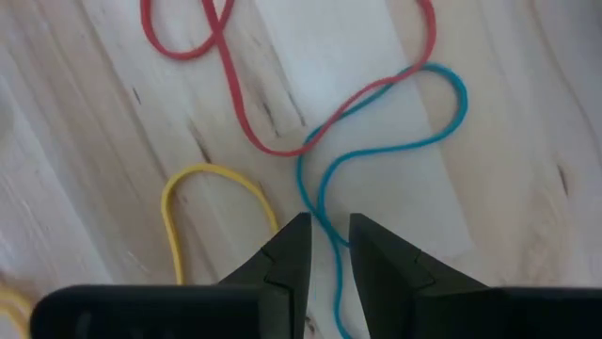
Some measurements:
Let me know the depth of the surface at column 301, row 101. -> ~10.9 centimetres
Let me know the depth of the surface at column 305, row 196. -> ~11.2 centimetres
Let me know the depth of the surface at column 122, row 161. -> ~10.6 centimetres
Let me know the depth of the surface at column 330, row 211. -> ~11.4 centimetres
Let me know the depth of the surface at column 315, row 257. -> ~11.5 centimetres
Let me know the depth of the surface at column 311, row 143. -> ~11.1 centimetres
